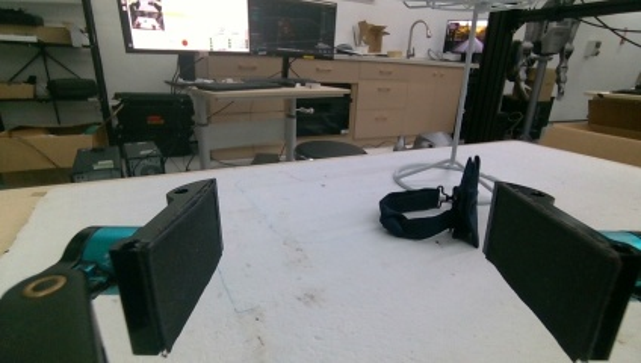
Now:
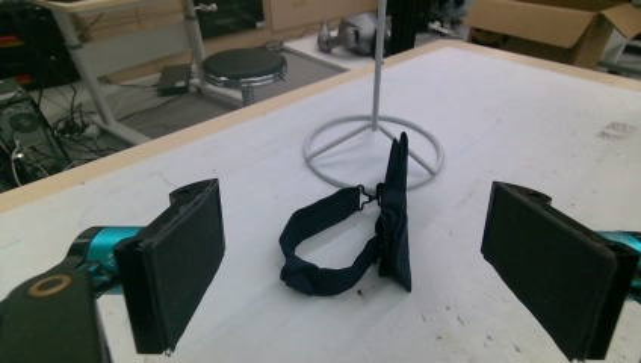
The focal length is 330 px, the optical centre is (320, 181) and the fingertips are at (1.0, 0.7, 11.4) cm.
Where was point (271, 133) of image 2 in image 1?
[366, 165]
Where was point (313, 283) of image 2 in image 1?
[403, 227]
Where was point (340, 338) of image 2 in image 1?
[422, 257]
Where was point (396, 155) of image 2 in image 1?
[470, 168]
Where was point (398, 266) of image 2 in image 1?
[470, 223]
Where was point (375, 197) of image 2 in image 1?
[451, 197]
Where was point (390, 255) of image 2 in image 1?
[464, 216]
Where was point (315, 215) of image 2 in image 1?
[404, 197]
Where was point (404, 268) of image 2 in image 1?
[474, 227]
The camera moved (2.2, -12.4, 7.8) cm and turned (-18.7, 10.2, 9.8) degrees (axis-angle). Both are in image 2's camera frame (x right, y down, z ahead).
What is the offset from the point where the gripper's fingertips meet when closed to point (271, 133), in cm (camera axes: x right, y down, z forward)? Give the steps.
In image 1: (366, 165)
Lens distortion: small
Without the rotation = (366, 165) rotated by (18.7, -10.2, -9.8) degrees = (295, 49)
Shift in y = 49 − 133 = -84 px
Pixels from centre = 49 − 181 = -132 px
Depth = (focal length × move down − pixels from centre × move ahead) ÷ shift = (330 × (-12.4) − (-132) × 7.8) ÷ (-84) = (-4092 − (-1029.6)) ÷ (-84) = -3062.4 ÷ (-84) = 36.5 cm
Right of the camera = (x − centre x) × depth ÷ focal length = (271 − 320) × 36.5 ÷ 330 = -5.4 cm
Down from the camera = (y − centre y) × depth ÷ focal length = (133 − 181) × 36.5 ÷ 330 = -5.3 cm
From the fingertips = (right, down, depth) − fingertips = (-5.4, -5.3, 36.5) − (1.0, 0.7, 11.4) = (-6.4, -6.0, 25.1) cm
Would closing now pinch that exact spot? no
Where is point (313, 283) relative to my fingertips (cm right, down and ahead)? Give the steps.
In image 1: (403, 227)
Lens distortion: small
Without the rotation = (403, 227) rotated by (18.7, -10.2, -9.8) degrees = (340, 109)
Shift in y = 109 − 283 = -174 px
Pixels from centre = 109 − 181 = -72 px
Depth = (focal length × move down − pixels from centre × move ahead) ÷ shift = (330 × (-12.4) − (-72) × 7.8) ÷ (-174) = (-4092 − (-561.6)) ÷ (-174) = -3530.4 ÷ (-174) = 20.3 cm
Right of the camera = (x − centre x) × depth ÷ focal length = (313 − 320) × 20.3 ÷ 330 = -0.4 cm
Down from the camera = (y − centre y) × depth ÷ focal length = (283 − 181) × 20.3 ÷ 330 = 6.3 cm
From the fingertips = (right, down, depth) − fingertips = (-0.4, 6.3, 20.3) − (1.0, 0.7, 11.4) = (-1.4, 5.6, 8.9) cm
Would closing now pinch that exact spot? no
